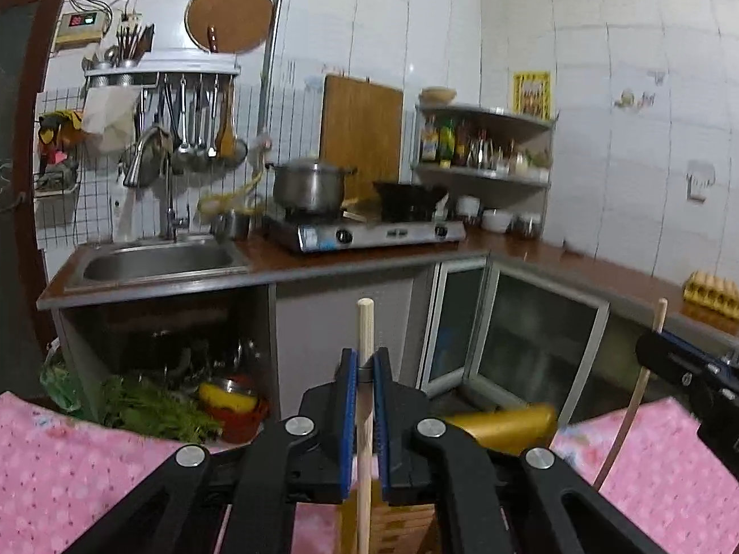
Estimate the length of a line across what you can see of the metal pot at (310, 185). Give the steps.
Physical size ≈ 18.0 cm
Edges: (311, 158), (311, 213)
Size in the image = 213 - 158 = 55 px
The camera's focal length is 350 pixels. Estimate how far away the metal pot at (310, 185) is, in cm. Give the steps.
Depth = focal length × physical size / size in the image = 350 × 18.0 / 55 = 114.5 cm
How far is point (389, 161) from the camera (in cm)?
164.5
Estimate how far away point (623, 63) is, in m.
1.110
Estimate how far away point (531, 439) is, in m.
0.165
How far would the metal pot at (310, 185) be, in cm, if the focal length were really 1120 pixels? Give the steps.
Depth = focal length × physical size / size in the image = 1120 × 18.0 / 55 = 366.5 cm
